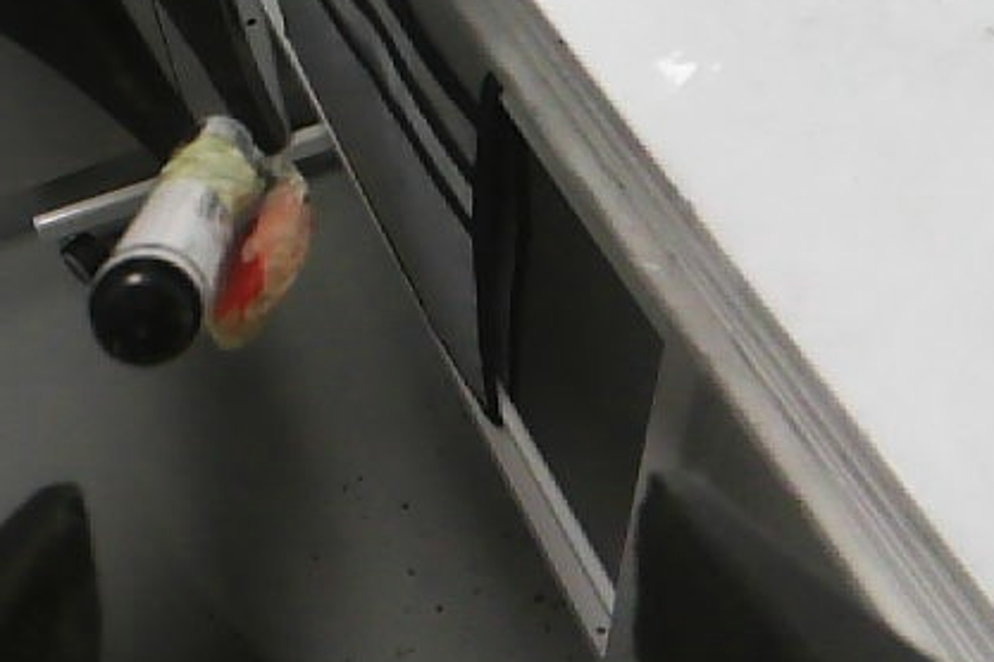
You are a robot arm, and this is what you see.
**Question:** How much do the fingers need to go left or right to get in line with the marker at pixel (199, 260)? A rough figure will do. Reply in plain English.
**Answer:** 1 inch to the left, approximately.

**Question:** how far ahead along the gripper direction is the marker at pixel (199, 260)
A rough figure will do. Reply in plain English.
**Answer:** 2 inches or so.

